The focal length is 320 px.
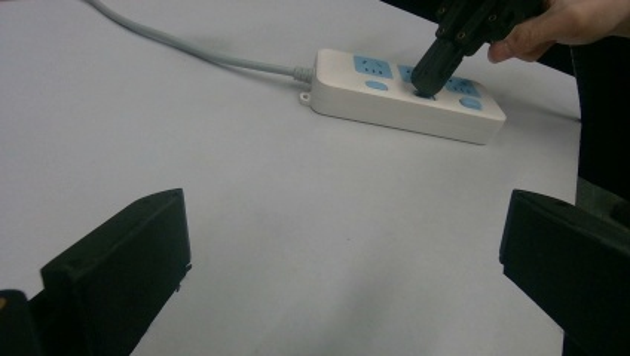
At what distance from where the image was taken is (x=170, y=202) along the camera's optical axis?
0.265 feet

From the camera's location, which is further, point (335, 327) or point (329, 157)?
point (329, 157)

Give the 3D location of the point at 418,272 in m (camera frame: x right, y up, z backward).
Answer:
(0.057, -0.052, -0.179)

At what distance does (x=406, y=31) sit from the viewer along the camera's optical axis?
1.530 ft

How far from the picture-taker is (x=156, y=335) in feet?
0.434

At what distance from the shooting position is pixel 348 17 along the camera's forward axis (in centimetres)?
46.1

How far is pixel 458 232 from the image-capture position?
0.680 feet

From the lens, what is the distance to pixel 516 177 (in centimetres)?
26.3

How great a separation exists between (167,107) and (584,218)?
24.7 centimetres

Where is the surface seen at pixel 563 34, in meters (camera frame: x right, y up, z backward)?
(0.194, 0.112, -0.249)

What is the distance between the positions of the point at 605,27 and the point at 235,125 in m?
0.290

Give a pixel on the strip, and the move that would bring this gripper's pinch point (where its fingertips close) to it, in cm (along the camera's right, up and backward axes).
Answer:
(387,100), offset (4.8, 7.0, -14.5)

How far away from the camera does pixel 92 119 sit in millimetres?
214

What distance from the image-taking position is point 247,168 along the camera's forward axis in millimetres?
210

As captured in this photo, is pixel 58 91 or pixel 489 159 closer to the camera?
pixel 58 91

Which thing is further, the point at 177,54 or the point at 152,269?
the point at 177,54

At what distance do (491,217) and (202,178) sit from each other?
7.65 inches

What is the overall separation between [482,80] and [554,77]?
0.151 metres
